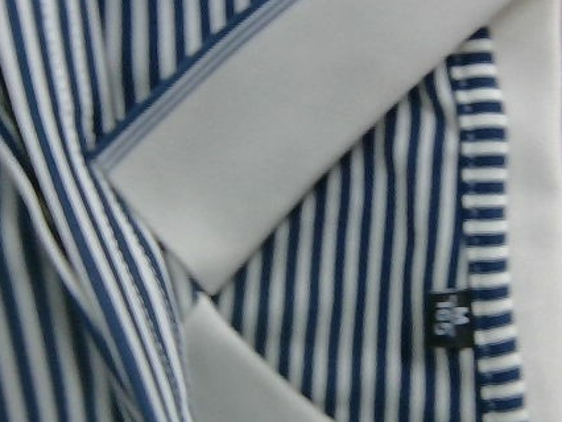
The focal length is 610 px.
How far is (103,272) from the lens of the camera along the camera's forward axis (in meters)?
0.139

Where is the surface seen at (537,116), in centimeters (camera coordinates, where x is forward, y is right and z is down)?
(14.7, 6.4, -2.3)

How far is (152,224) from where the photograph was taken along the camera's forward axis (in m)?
0.144

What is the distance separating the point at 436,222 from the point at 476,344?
0.032 meters

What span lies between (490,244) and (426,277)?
0.69 inches

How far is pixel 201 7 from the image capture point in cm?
14.8

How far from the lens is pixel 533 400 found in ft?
0.486

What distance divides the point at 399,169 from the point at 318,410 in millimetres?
62

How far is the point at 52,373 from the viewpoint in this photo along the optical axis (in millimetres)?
145

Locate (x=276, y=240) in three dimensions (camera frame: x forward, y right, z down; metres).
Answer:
(0.152, -0.001, 0.007)

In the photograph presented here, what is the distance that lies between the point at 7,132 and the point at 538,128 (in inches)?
4.92

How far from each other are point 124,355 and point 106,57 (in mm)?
69

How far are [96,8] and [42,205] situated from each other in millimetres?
48

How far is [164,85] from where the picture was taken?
0.472 ft

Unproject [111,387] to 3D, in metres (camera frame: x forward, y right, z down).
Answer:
(0.146, -0.039, 0.040)

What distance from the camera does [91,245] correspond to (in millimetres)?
139

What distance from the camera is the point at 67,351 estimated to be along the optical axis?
145 mm

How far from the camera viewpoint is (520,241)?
14.8 cm
